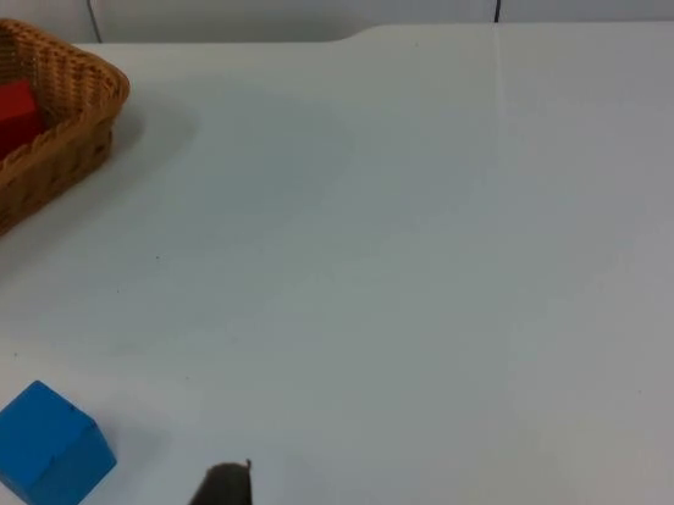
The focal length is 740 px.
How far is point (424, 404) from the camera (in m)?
0.448
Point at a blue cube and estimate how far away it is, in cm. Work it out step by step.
Pixel: (48, 451)
Edges: (4, 407), (88, 491)
Size in pixels = √((88 - 4)² + (491 - 407)²) = 119 px
True size ≈ 6.6 cm
Depth = focal length · true size / size in pixels = 740 · 6.6 / 119 = 41.0 cm
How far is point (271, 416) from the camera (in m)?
0.452
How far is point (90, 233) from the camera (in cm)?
57.0
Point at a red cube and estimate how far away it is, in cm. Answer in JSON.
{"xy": [5, 118], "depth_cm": 56.8}
